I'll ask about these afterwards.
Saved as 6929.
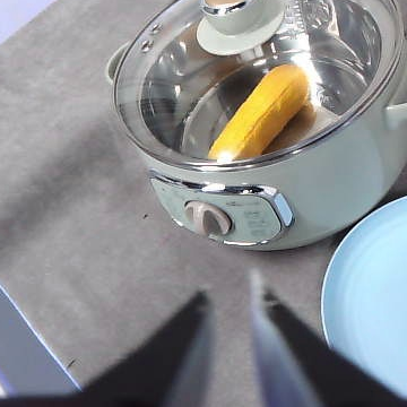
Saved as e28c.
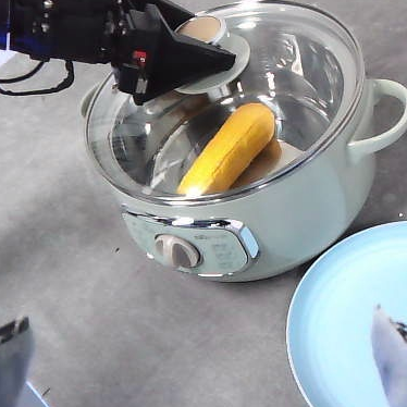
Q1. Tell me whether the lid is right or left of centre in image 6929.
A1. right

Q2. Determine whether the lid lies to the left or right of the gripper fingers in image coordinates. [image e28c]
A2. right

